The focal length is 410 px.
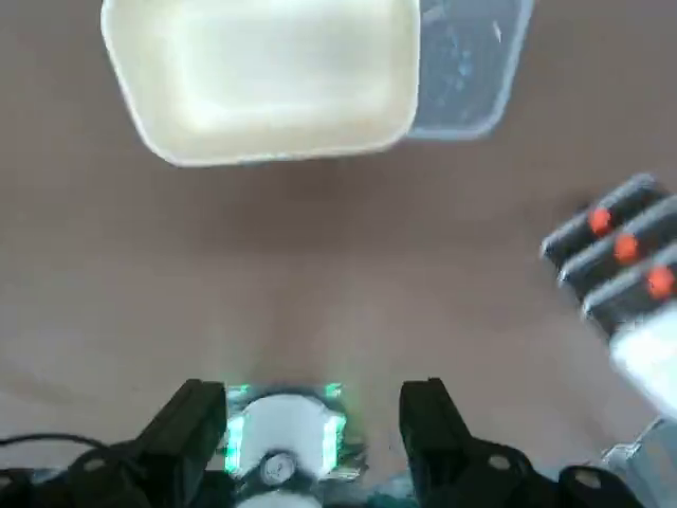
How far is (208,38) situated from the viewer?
303 millimetres

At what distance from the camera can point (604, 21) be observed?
1.122 feet

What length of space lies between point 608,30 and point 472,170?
0.159 m

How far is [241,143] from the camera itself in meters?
0.322

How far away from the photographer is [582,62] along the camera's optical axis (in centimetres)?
36.1

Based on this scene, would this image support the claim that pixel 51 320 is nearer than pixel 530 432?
Yes

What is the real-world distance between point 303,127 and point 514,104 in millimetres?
202

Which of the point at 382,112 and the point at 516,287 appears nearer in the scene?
the point at 382,112

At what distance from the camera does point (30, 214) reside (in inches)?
17.24

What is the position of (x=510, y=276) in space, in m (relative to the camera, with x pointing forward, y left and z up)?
(0.511, -0.211, -0.023)

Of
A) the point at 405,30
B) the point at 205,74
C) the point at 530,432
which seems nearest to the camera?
the point at 405,30

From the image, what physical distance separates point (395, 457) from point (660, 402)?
0.509 meters

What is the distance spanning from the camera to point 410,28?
0.266 meters

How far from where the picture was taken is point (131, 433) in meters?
0.707

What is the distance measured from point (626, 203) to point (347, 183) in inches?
11.55

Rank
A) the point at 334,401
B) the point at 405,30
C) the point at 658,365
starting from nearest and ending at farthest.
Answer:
the point at 405,30
the point at 658,365
the point at 334,401

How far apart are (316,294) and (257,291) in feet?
0.244

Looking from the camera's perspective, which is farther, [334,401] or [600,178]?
[334,401]

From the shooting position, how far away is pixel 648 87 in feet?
1.232

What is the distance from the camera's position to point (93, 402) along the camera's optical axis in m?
0.648

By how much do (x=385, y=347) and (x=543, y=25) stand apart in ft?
1.378

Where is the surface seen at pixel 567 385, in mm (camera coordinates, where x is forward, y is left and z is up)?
(657, -365, -206)

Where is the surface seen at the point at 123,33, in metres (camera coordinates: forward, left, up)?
(0.264, 0.142, 0.147)
